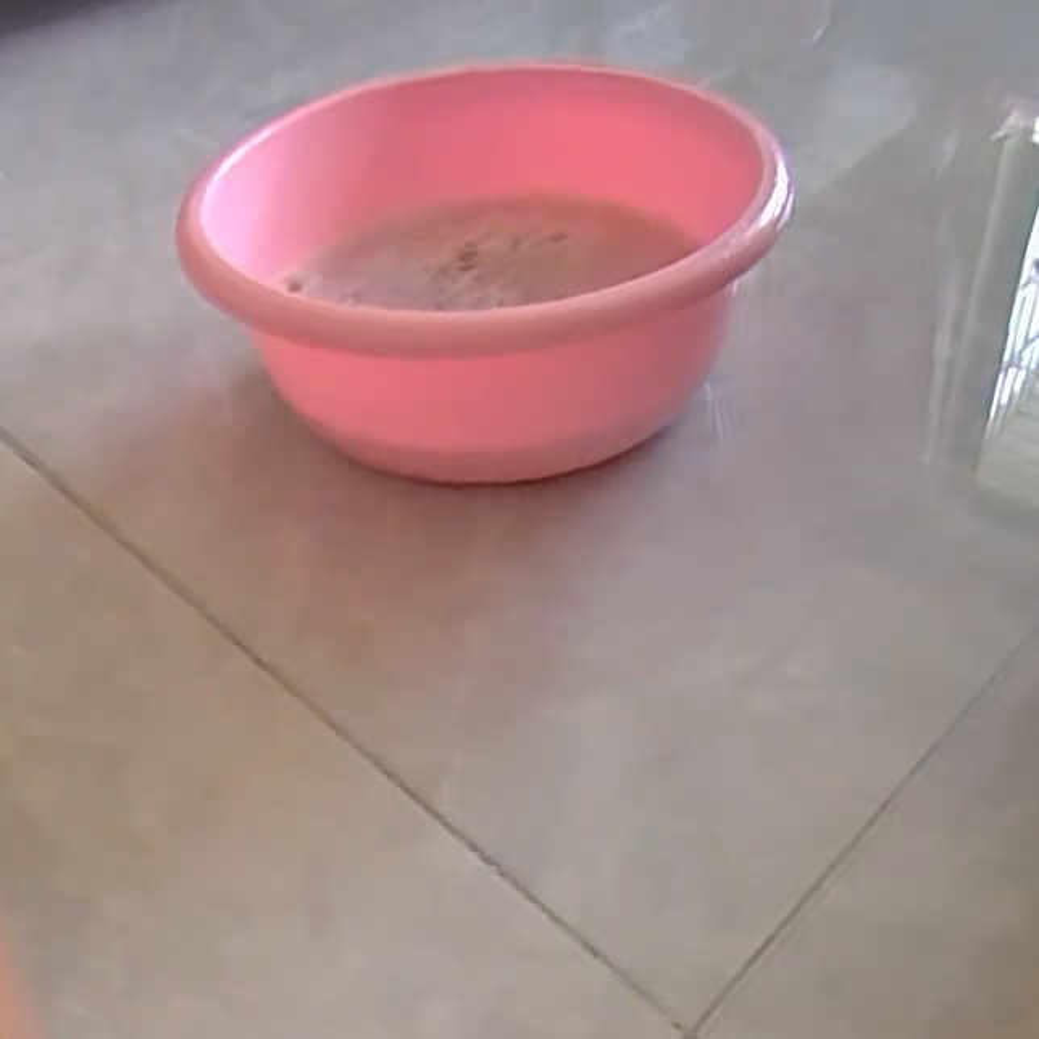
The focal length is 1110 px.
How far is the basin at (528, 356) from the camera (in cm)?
67.0
